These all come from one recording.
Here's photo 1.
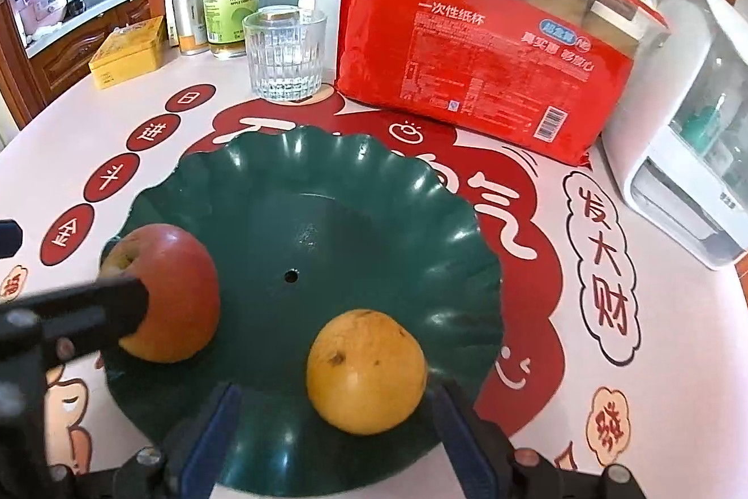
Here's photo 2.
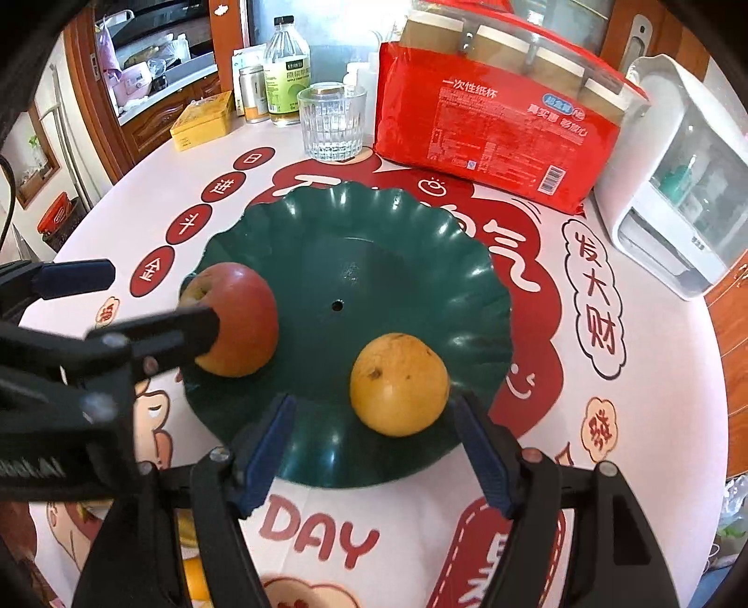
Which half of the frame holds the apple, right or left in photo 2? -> left
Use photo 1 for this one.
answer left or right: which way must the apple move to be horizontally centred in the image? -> right
